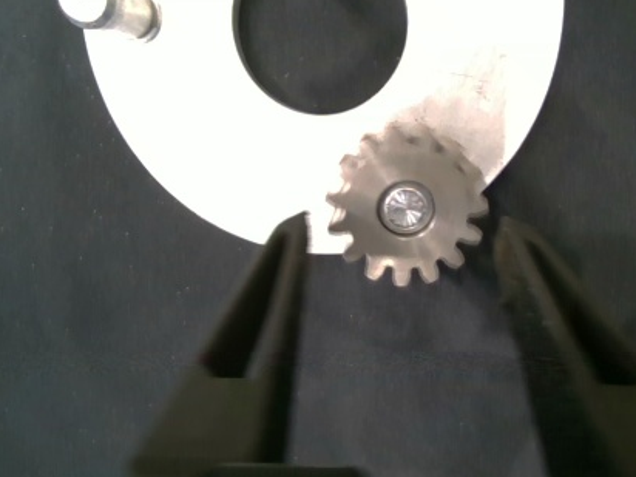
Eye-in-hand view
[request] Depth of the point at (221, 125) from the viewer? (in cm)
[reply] Roughly 15.3 centimeters.
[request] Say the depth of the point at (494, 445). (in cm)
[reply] Somewhere near 18.4 centimeters.
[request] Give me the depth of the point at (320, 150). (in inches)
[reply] It's roughly 6.0 inches from the lens.
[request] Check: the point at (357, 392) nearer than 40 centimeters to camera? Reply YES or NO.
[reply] YES
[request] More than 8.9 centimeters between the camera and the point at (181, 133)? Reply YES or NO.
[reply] YES
